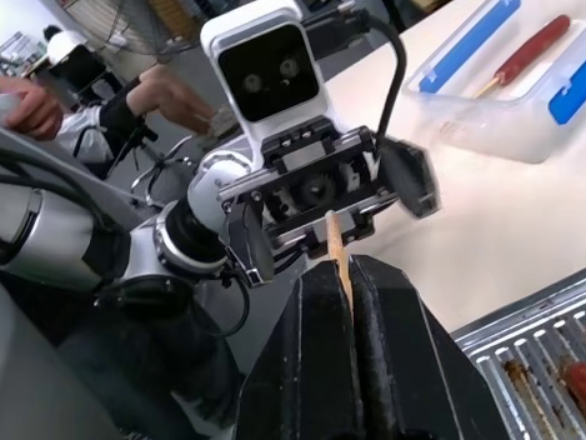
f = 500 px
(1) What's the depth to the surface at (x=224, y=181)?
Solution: 339 mm
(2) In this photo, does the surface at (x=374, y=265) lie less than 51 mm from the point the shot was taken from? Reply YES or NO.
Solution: NO
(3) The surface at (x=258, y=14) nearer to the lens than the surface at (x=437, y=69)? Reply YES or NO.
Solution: YES
